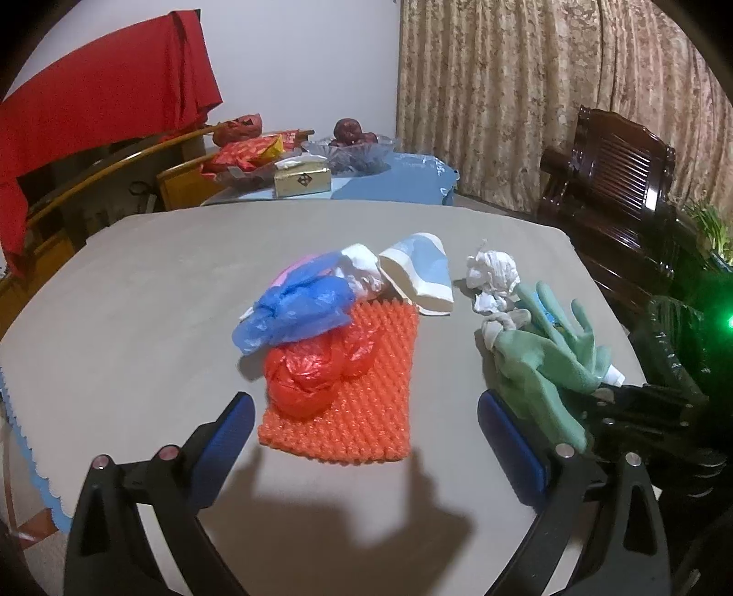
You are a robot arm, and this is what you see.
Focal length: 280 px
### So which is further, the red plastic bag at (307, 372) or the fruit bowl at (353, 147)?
the fruit bowl

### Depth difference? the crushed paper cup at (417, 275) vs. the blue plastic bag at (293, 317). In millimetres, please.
roughly 102 millimetres

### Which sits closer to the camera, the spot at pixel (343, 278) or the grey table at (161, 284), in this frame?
the spot at pixel (343, 278)

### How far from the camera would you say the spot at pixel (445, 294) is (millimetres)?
roughly 262 millimetres

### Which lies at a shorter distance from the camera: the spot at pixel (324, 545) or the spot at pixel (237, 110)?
the spot at pixel (324, 545)

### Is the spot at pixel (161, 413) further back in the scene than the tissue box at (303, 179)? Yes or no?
no

